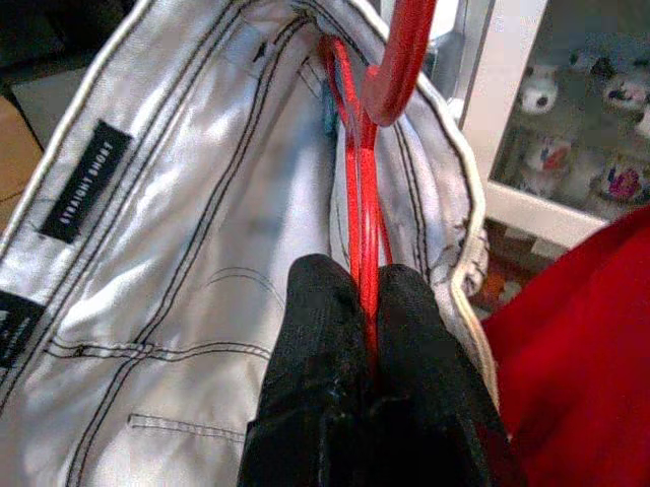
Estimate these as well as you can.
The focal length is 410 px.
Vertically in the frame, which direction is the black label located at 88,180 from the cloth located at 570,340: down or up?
up

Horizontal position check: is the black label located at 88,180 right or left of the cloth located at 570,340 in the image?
left

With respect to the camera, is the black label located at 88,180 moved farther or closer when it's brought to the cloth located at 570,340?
farther

